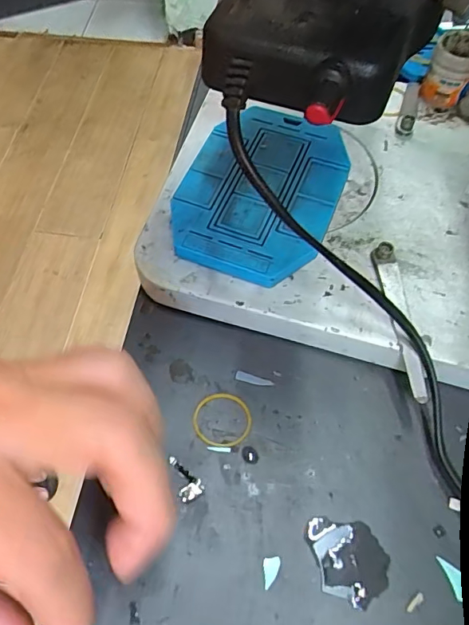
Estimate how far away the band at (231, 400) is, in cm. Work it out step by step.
Opposite edges: (192, 420), (252, 420)
Actual size ≈ 3.0 cm
Apparent size = 252 − 192 = 60 px
Focal length ≈ 490 px
Distance from the camera = focal length × actual size / apparent size = 490 × 3.0 / 60 = 24.5 cm
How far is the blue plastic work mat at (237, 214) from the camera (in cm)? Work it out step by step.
Opposite edges: (287, 114), (230, 276)
Actual size ≈ 10.0 cm
Apparent size = √((287 − 230)² + (276 − 114)²) = 172 px
Distance from the camera = focal length × actual size / apparent size = 490 × 10.0 / 172 = 28.5 cm
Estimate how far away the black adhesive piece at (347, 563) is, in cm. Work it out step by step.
Opposite edges: (357, 521), (358, 610)
Actual size ≈ 3.9 cm
Apparent size = √((358 − 357)² + (610 − 521)²) = 89 px
Distance from the camera = focal length × actual size / apparent size = 490 × 3.9 / 89 = 21.5 cm
